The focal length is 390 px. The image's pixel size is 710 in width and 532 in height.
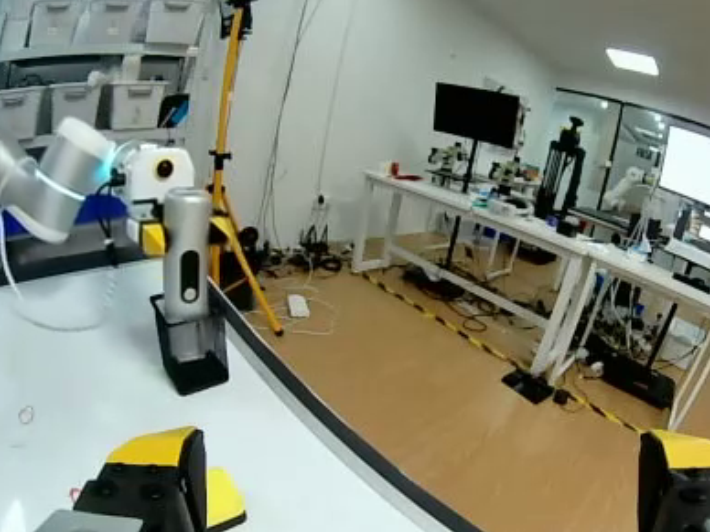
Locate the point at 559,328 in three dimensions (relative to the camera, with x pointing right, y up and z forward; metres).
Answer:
(1.024, -0.320, 1.741)

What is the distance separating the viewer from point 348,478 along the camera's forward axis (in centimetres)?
33.0

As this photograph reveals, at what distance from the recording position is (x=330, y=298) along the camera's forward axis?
7.948ft

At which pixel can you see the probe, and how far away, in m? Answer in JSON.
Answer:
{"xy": [189, 264], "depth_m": 0.364}

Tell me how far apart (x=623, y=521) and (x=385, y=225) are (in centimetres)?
305.0

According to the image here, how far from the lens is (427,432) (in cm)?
141.6

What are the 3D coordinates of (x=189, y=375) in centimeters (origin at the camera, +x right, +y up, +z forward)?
(-19.9, -12.5, 41.2)

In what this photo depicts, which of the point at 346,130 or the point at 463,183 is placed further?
the point at 346,130

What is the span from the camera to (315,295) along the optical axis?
2.44 metres

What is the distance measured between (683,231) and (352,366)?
6.119 ft

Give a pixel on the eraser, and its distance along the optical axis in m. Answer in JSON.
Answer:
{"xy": [222, 501], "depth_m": 0.262}

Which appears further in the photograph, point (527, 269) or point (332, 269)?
point (527, 269)

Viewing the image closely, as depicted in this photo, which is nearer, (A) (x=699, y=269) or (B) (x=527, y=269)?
(A) (x=699, y=269)

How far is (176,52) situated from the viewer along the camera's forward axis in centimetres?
147.2

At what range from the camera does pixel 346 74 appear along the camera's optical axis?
2816 millimetres

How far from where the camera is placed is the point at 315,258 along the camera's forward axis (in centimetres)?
287.1

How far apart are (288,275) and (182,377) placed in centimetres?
226.3

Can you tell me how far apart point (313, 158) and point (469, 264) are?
1.58 meters

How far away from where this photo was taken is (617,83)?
13.397 ft
